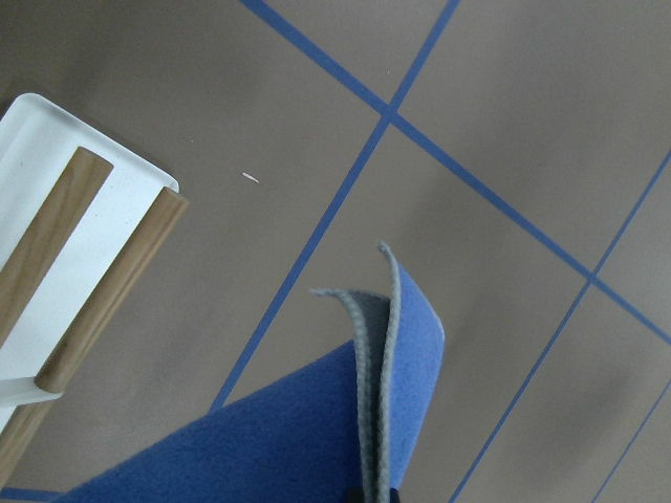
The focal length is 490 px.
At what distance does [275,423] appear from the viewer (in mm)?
152

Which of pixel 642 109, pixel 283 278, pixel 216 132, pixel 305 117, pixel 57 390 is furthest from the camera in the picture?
pixel 642 109

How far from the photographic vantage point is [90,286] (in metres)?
0.34

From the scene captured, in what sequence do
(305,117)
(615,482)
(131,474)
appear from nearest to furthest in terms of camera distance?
(131,474) → (305,117) → (615,482)

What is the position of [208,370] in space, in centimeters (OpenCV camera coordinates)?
(-10.7, 9.7, 40.9)

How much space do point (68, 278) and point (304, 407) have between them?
0.817 ft

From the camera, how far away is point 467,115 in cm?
44.6

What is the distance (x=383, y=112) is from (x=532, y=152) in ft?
0.62

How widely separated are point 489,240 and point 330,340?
0.659 feet

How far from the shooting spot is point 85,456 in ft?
1.26

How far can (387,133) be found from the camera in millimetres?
414

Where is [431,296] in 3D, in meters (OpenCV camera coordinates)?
(0.099, 0.043, 0.506)

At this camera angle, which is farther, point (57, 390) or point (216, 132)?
point (216, 132)

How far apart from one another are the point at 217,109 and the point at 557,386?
0.60 metres

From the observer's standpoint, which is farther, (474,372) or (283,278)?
(474,372)

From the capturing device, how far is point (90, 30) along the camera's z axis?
291 millimetres

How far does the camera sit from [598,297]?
2.152ft

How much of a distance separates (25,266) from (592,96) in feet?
1.77

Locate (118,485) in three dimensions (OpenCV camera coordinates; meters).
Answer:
(-0.061, 0.065, 0.137)

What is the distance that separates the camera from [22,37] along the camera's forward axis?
277mm

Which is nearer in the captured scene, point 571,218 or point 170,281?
point 170,281

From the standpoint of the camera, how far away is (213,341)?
1.321 ft

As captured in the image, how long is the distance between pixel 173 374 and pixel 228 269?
9.7 centimetres
